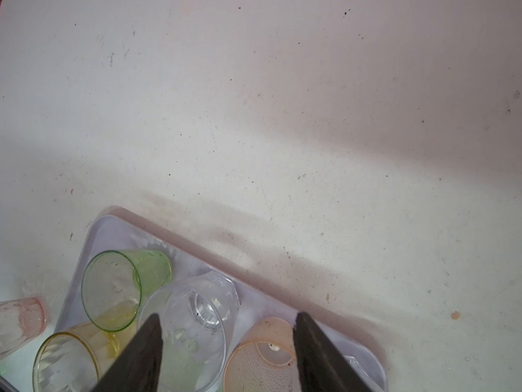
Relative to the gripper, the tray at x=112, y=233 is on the left.
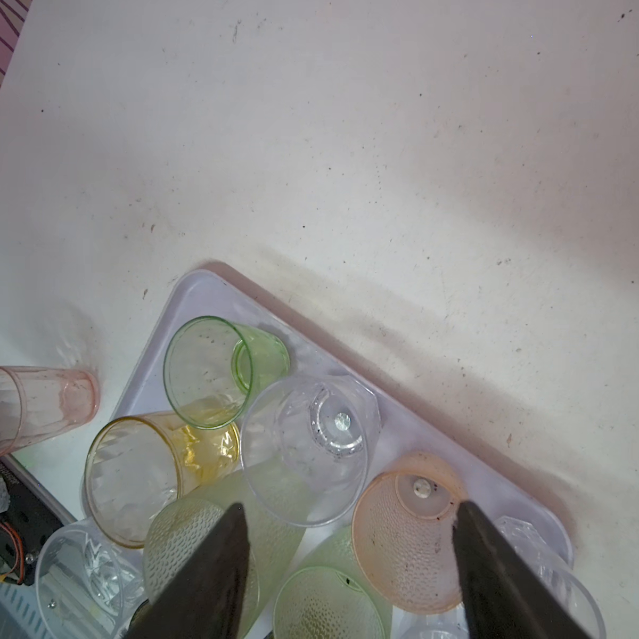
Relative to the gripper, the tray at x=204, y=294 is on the left.
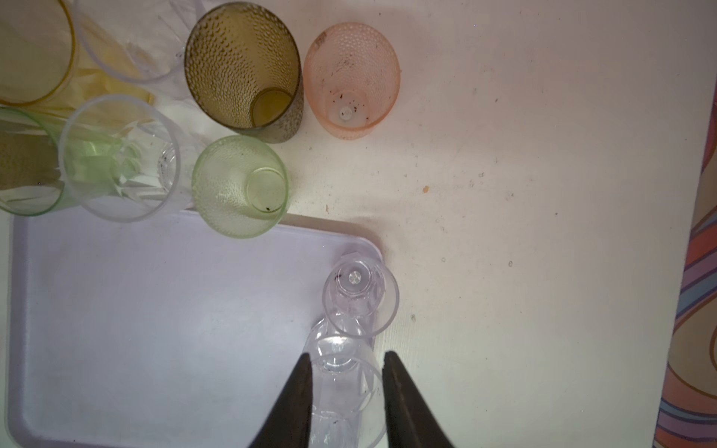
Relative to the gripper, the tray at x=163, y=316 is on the left.
